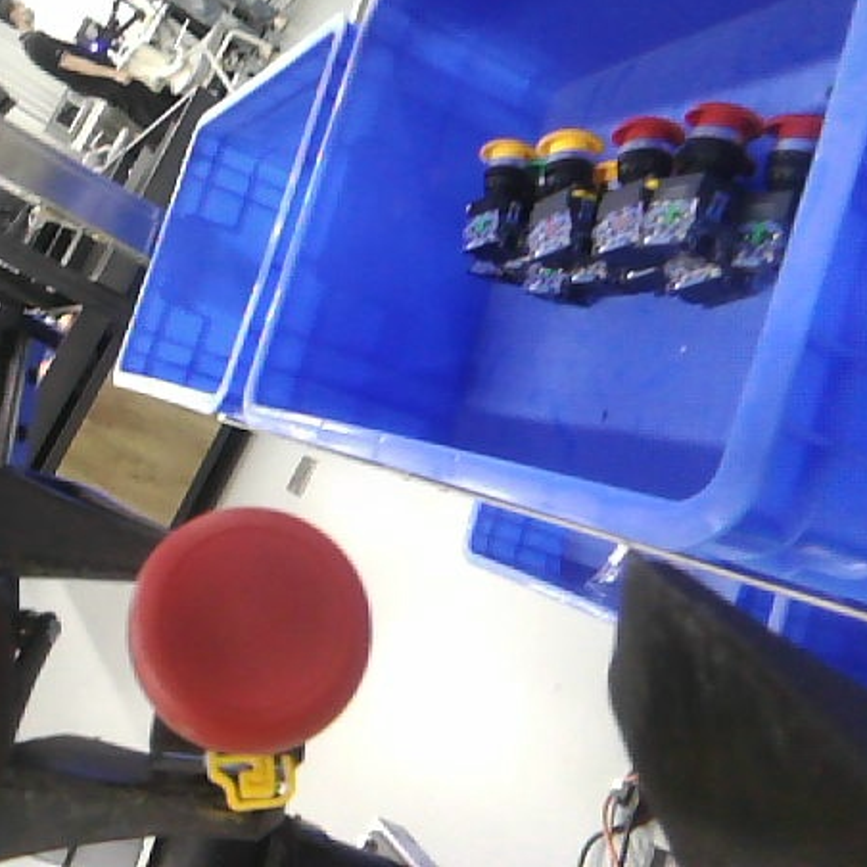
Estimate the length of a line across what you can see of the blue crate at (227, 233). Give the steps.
Physical span ≈ 32.3 cm
Opposite edges: (174, 401), (277, 62)
Span in the image = sqrt((277 - 174)^2 + (401 - 62)^2) = 354 px
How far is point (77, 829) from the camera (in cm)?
18.4
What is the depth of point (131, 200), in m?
1.114
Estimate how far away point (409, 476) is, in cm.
44.7
